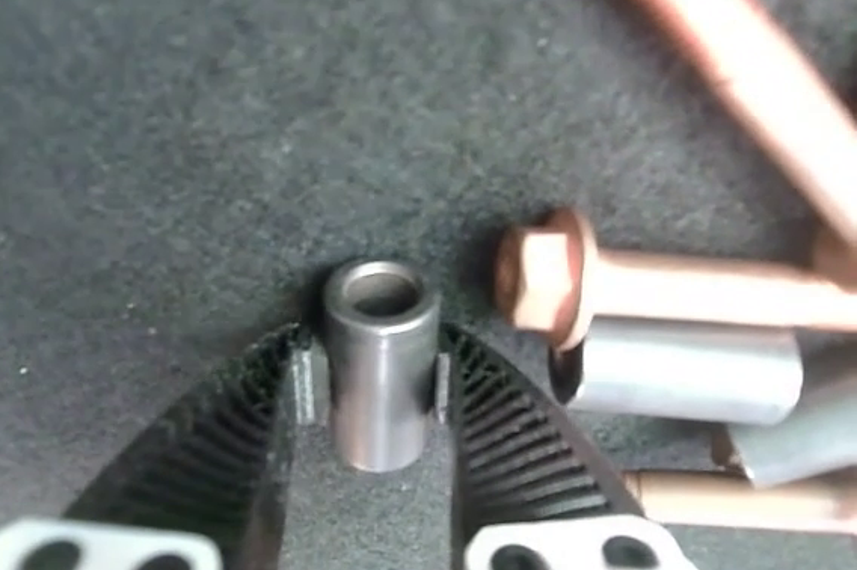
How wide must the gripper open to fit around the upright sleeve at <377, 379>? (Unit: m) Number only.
0.021
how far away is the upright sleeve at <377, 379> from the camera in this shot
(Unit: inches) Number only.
4.4
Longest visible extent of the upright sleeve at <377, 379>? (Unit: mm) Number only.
39
